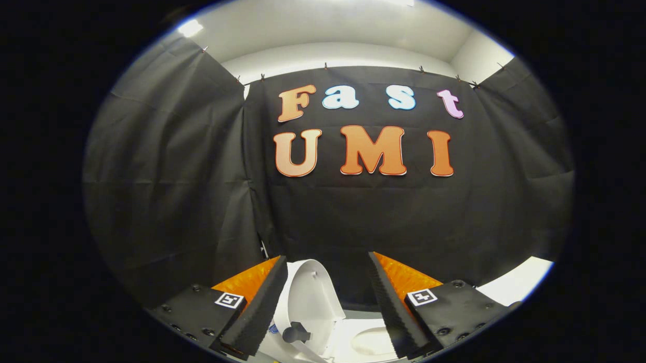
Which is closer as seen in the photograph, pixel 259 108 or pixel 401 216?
pixel 401 216

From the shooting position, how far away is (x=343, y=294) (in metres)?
0.87

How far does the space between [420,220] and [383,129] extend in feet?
2.06

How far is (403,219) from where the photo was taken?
82.0cm

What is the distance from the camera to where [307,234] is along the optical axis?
0.96 metres

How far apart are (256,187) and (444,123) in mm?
1335

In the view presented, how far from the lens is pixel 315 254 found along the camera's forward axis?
0.93 meters

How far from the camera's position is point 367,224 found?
2.837 ft

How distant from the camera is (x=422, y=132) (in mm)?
852

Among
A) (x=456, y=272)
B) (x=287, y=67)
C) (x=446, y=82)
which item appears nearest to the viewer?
(x=456, y=272)

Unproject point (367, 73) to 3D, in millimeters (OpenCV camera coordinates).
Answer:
(316, -915, 975)

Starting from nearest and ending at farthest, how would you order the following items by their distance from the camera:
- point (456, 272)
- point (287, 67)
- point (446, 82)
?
point (456, 272)
point (446, 82)
point (287, 67)

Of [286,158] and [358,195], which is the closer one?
[358,195]

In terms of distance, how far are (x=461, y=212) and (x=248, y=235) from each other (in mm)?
1350

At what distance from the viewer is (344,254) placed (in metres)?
0.88

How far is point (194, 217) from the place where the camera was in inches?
28.49

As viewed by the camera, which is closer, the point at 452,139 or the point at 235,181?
the point at 452,139

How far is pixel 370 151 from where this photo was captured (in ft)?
2.98

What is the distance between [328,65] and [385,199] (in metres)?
1.23

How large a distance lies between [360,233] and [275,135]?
2.883 feet

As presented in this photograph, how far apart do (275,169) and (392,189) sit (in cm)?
71.9

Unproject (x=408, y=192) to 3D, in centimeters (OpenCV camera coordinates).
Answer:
(45.8, 6.6, 83.3)

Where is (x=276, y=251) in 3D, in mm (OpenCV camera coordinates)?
(-321, 543, 1049)
